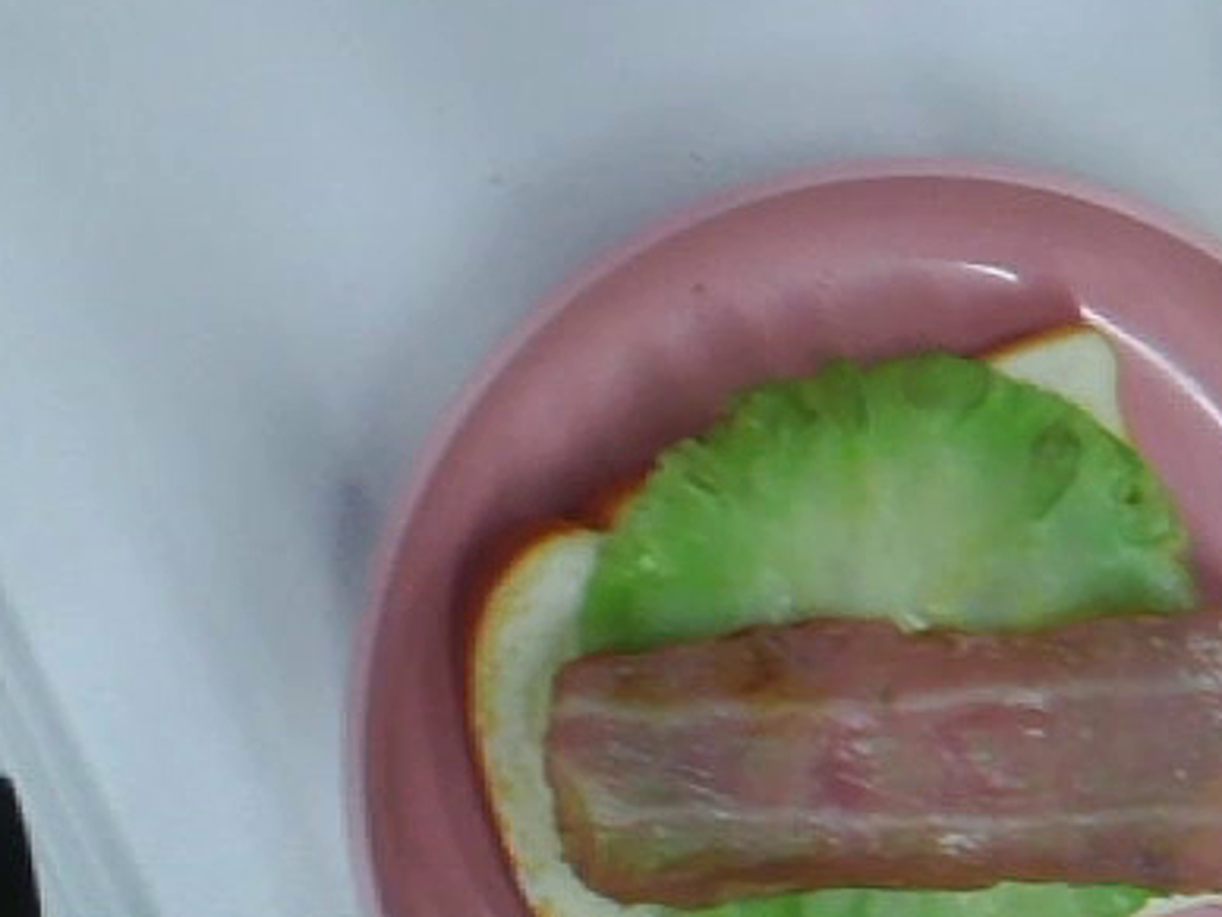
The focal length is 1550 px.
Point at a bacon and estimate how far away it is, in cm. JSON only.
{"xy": [814, 754], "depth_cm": 26.1}
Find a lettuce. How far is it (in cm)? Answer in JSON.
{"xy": [921, 490], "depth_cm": 27.0}
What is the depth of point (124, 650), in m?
0.28
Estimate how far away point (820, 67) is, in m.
0.30
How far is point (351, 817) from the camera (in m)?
0.26
